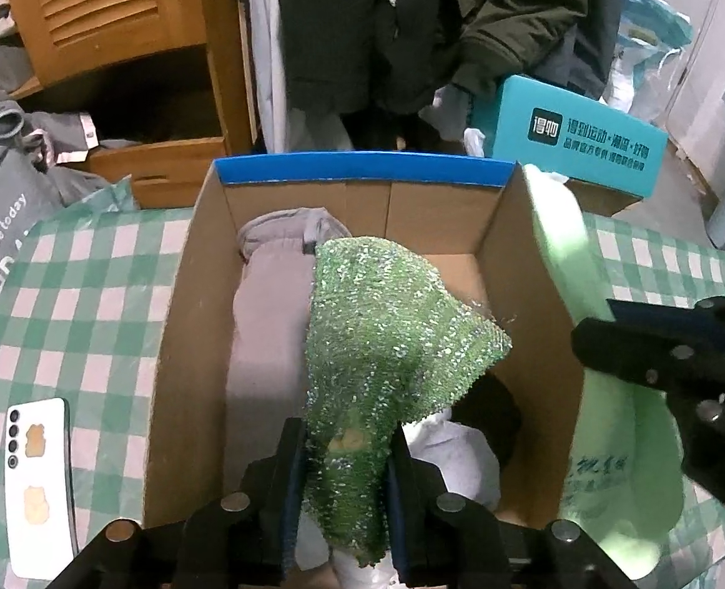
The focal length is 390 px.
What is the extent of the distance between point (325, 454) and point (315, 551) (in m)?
0.130

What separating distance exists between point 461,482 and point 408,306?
10.9 centimetres

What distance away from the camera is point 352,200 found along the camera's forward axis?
283 mm

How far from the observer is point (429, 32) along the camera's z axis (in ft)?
1.435

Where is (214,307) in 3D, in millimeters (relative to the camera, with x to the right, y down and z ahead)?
(-98, 8, 240)

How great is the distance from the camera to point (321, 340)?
0.120 m

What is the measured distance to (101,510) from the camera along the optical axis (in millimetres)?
206

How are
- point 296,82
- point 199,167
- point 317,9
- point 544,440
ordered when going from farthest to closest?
point 199,167 → point 296,82 → point 317,9 → point 544,440

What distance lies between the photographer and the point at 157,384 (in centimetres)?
15.5

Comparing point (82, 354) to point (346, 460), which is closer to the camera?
point (346, 460)

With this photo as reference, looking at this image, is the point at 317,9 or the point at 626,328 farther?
the point at 317,9

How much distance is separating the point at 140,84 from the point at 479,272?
2.849ft

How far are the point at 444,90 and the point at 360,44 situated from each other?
0.184 m

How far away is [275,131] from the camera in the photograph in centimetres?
61.3

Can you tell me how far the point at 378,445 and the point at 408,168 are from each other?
8.31 inches

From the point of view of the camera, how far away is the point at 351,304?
12.5cm

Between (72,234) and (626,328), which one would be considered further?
(72,234)

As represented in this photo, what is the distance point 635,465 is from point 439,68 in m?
0.568

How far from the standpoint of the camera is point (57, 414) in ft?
0.773

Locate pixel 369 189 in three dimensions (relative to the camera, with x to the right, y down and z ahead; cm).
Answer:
(0.6, -7.7, 27.5)

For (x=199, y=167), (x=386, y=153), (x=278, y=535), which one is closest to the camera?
(x=278, y=535)

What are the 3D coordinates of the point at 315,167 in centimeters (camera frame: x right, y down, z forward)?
(-3.2, -8.9, 25.6)

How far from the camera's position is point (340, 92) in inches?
18.76
